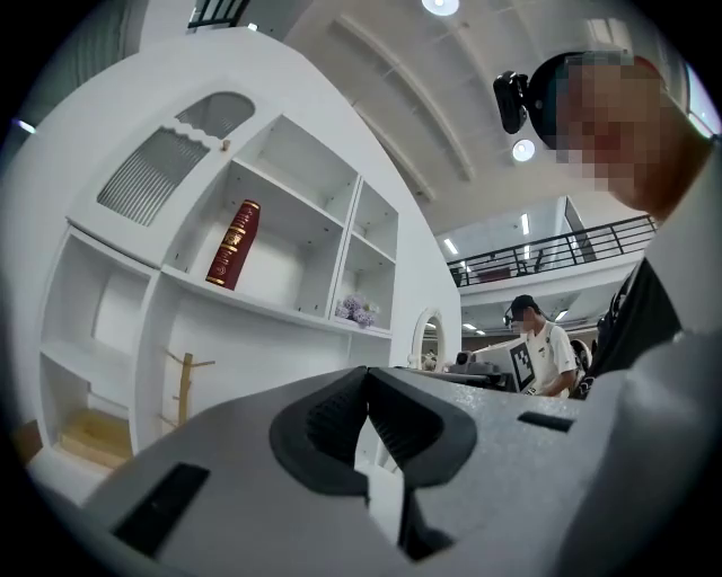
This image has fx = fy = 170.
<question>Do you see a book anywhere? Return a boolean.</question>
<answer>true</answer>
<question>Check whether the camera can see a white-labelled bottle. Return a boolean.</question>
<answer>false</answer>
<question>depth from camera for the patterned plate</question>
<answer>not in view</answer>
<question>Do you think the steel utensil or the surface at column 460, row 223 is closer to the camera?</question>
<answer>steel utensil not found</answer>
